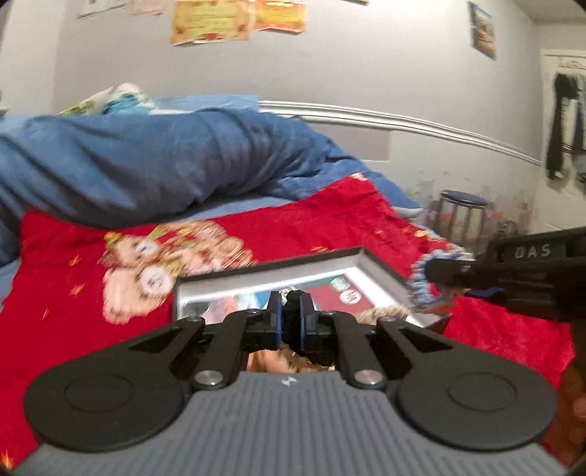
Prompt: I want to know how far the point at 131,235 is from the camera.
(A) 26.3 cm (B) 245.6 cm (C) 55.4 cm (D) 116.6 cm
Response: C

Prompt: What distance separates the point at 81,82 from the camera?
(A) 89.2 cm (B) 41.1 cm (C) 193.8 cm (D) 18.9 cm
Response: A

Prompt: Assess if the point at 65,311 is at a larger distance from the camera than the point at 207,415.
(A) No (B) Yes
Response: B

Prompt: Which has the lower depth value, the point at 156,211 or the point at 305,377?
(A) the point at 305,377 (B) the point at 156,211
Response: A

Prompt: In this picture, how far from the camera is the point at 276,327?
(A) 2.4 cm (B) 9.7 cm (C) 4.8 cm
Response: B

